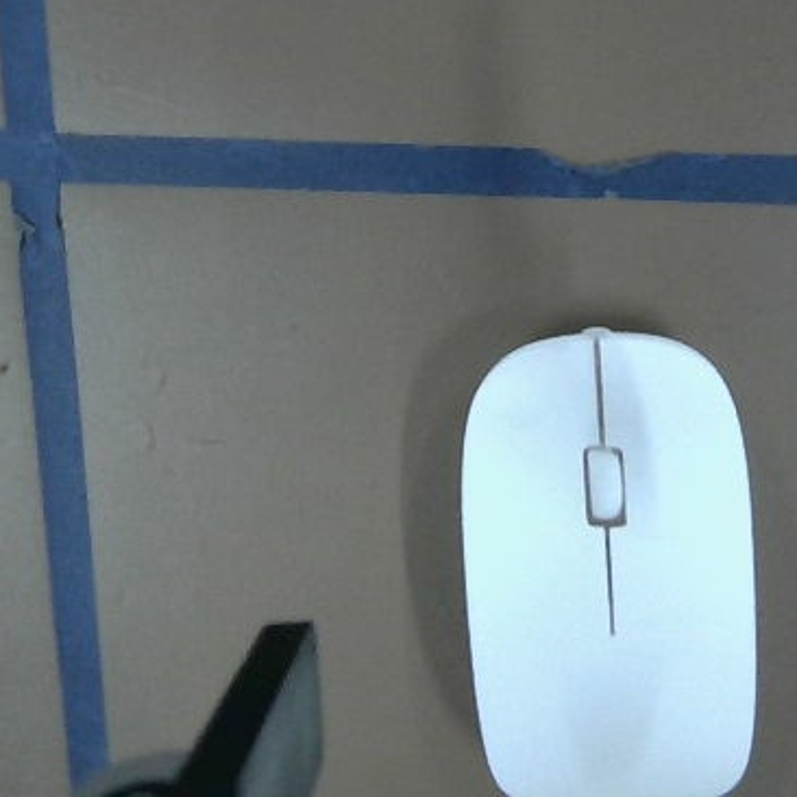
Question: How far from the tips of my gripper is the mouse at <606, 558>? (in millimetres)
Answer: 37mm

